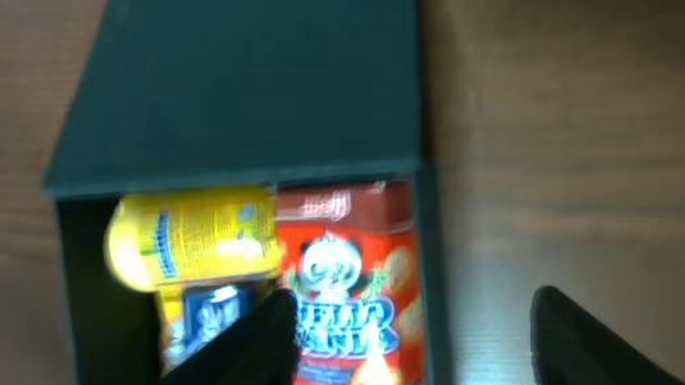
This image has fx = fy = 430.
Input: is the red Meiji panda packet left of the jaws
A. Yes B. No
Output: A. Yes
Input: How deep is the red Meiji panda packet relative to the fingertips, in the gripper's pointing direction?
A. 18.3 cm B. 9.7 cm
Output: B. 9.7 cm
